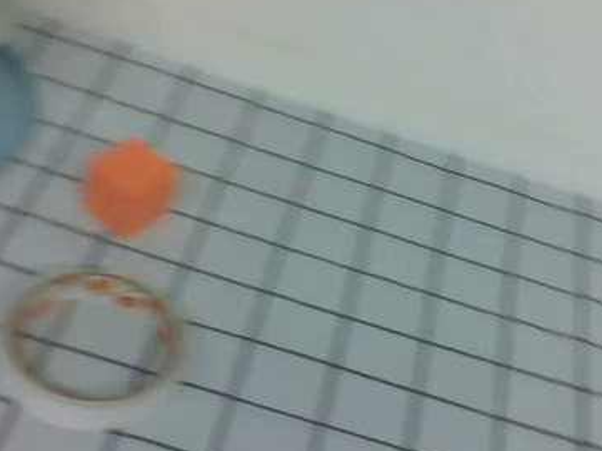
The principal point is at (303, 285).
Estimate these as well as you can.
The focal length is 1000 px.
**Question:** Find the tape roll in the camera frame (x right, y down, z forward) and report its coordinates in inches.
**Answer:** (-4.3, 2.3, 18.7)

